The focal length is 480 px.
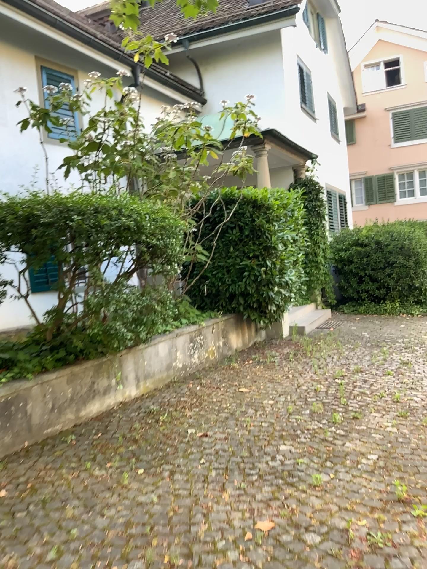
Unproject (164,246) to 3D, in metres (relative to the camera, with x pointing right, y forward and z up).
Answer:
(-0.45, 4.44, 0.29)

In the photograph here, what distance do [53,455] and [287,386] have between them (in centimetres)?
247

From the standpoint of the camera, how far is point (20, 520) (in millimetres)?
2504

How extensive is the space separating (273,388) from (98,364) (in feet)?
5.86

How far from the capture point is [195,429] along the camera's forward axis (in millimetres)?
3840

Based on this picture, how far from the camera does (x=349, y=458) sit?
3199 mm

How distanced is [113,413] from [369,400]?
7.74 feet

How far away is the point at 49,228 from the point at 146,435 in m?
1.79

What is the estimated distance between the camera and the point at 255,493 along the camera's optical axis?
2.73 m

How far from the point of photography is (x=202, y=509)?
257 centimetres

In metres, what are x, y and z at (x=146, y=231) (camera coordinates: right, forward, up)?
(-0.57, 4.15, 0.41)

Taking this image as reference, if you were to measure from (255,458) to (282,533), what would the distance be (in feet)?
3.04

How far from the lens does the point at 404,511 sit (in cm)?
249

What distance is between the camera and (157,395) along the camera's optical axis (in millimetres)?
4781

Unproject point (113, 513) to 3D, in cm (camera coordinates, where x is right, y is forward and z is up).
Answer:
(-53, 256, -127)

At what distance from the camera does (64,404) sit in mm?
4027

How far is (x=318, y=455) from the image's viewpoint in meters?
3.25
